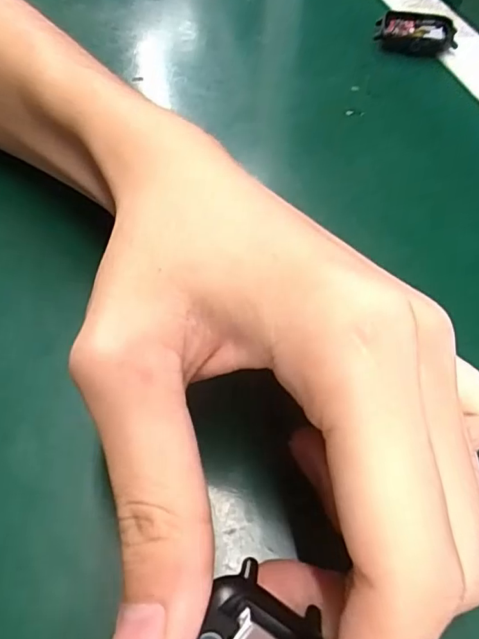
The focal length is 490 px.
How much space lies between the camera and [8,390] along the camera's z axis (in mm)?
160

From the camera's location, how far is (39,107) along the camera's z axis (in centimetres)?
17.4

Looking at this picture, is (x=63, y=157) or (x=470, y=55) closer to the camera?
(x=63, y=157)

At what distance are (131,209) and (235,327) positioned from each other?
2.02 inches

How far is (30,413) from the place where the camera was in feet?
0.503

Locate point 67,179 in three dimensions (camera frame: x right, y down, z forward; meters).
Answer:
(-0.067, -0.055, 0.189)

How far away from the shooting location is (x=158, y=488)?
101mm

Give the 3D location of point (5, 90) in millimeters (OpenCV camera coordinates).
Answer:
(-91, -89, 185)

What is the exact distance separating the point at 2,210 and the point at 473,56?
11.74 inches

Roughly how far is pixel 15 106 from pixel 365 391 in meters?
0.174

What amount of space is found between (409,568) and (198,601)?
39 millimetres

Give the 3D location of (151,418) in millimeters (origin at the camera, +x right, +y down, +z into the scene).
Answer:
(-19, 21, 106)

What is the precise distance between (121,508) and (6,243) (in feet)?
0.449

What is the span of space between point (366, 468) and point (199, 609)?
0.041m

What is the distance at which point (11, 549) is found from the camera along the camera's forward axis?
0.131 m

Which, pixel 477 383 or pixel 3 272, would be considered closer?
pixel 477 383

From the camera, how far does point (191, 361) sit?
4.54 inches

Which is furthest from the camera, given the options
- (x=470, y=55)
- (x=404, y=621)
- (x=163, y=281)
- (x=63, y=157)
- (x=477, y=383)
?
(x=470, y=55)

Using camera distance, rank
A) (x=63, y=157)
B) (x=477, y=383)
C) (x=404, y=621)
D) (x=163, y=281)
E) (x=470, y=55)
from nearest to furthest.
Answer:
(x=404, y=621) < (x=163, y=281) < (x=477, y=383) < (x=63, y=157) < (x=470, y=55)

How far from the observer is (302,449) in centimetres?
13.5

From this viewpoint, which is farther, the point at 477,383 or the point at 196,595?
the point at 477,383

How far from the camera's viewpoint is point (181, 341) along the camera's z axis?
11.3 centimetres

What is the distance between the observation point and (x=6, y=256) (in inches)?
7.61
